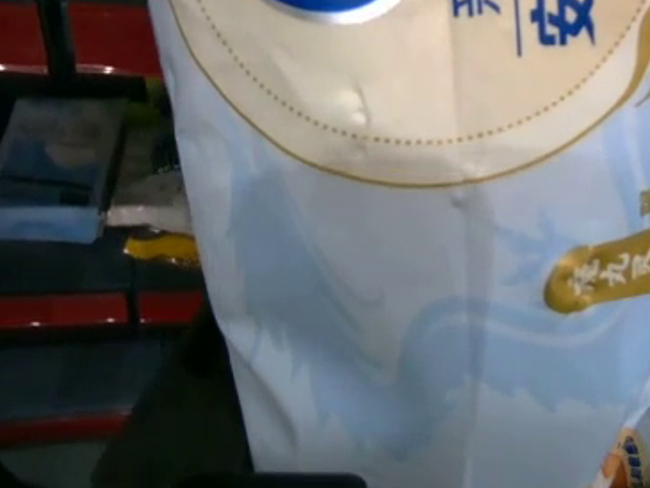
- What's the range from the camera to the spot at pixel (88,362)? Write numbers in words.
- one thousand sixty-six millimetres
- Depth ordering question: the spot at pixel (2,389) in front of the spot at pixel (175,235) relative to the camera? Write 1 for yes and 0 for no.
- 0
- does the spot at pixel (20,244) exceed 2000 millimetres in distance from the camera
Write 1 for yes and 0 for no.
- 0
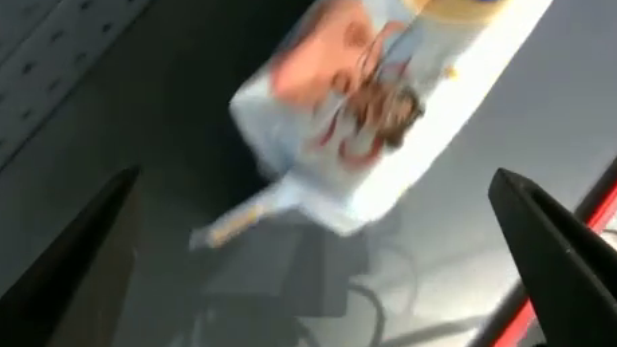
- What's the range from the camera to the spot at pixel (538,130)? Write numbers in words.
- two hundred sixty millimetres
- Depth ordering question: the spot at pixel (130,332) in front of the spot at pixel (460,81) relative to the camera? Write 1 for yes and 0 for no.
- 0
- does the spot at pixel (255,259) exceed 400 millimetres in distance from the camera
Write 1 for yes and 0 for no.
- 0
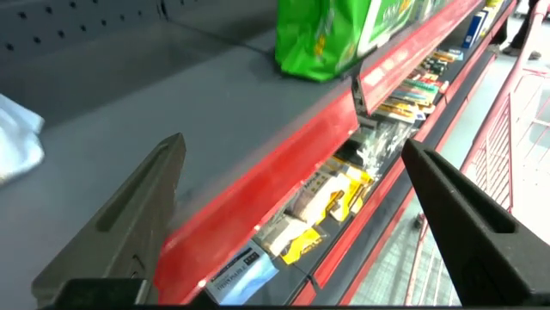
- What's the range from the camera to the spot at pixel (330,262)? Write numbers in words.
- five hundred ninety-seven millimetres
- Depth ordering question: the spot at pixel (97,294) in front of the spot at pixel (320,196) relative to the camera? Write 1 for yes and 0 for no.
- 1
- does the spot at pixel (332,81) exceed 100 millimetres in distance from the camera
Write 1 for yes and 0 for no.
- 1
